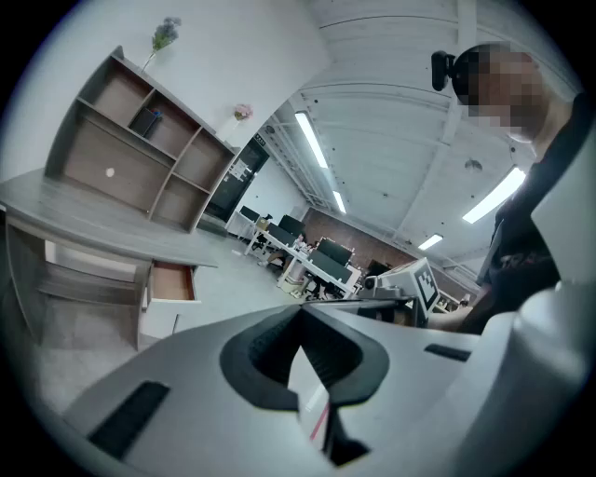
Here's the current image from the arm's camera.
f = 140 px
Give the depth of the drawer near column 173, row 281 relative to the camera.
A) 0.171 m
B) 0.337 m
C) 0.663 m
B
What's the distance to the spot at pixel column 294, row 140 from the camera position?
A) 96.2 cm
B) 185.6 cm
B
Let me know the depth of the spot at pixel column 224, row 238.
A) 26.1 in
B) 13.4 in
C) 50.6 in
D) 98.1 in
D
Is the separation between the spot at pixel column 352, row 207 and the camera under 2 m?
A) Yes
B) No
B
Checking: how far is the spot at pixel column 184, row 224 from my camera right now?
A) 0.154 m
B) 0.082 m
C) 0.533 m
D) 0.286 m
C
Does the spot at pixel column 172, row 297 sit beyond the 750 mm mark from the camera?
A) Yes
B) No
B
